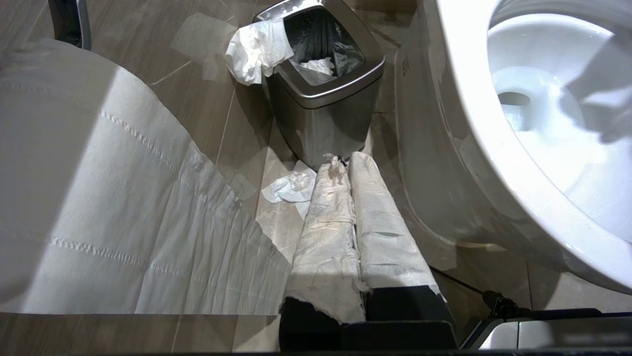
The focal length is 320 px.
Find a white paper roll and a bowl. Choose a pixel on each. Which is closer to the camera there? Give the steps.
White paper roll: pixel (99, 197), depth ≈ 13.6 cm
Bowl: pixel (538, 133), depth ≈ 54.9 cm
Depths: 13.6 < 54.9
Closer to the camera: white paper roll
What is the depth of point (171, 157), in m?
0.18
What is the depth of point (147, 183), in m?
0.17
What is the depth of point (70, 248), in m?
0.12
